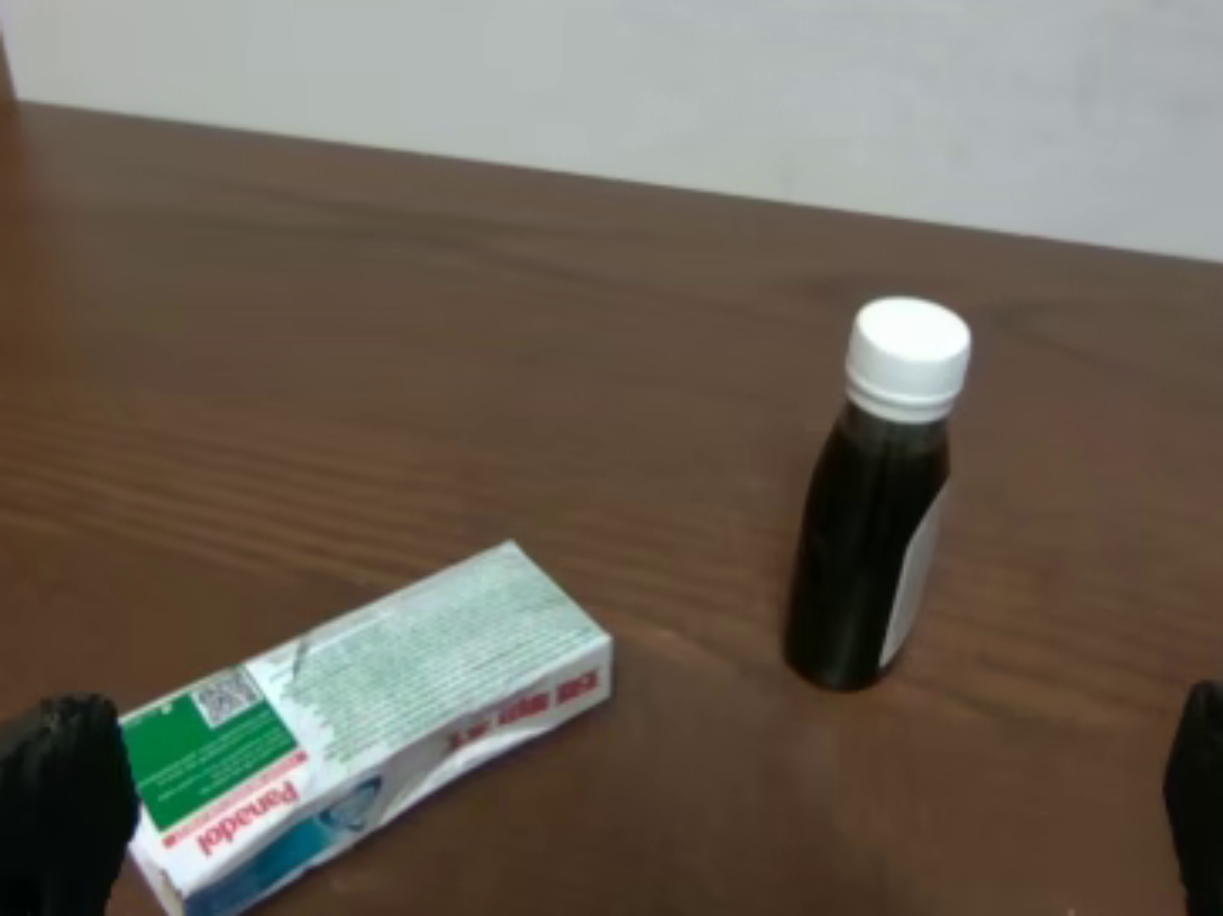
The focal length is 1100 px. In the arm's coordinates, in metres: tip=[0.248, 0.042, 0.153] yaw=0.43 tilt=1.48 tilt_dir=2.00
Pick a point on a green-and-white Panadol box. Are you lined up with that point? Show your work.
Green-and-white Panadol box: at (365, 729)
Spot straight below the gripper: below the image
Gap right in the image ≈ -0.052 m
Gap up in the image ≈ 0.114 m
Image right, in the arm's axes = (cos(yaw), sin(yaw)) = (cos(0.43), sin(0.43)) = (0.909, 0.417)
Image up, in the arm's axes = (-sin(yaw), cos(yaw)) = (-0.417, 0.909)
Move = gap right · image right + gap up · image up = -0.052 · (0.909, 0.417) + 0.114 · (-0.417, 0.909) = (-0.095, 0.082) m
Goal = tip + move = (0.248, 0.042) + (-0.095, 0.082) = (0.153, 0.124) m
Length of the move = √((-0.095)² + 0.082²) = 0.125 m
Lined up (within 0.02 m)? 0.125 ≥ 0.02, so no
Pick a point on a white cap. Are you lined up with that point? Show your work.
White cap: at (907, 358)
Spot straight below the gripper: below the image
Gap right in the image ≈ 0.073 m
Gap up in the image ≈ 0.164 m
Image right, in the arm's axes = (cos(yaw), sin(yaw)) = (cos(0.43), sin(0.43)) = (0.909, 0.417)
Image up, in the arm's axes = (-sin(yaw), cos(yaw)) = (-0.417, 0.909)
Move = gap right · image right + gap up · image up = 0.073 · (0.909, 0.417) + 0.164 · (-0.417, 0.909) = (-0.002, 0.180) m
Goal = tip + move = (0.248, 0.042) + (-0.002, 0.180) = (0.246, 0.222) m
Length of the move = √((-0.002)² + 0.180²) = 0.180 m
Lined up (within 0.02 m)? 0.180 ≥ 0.02, so no
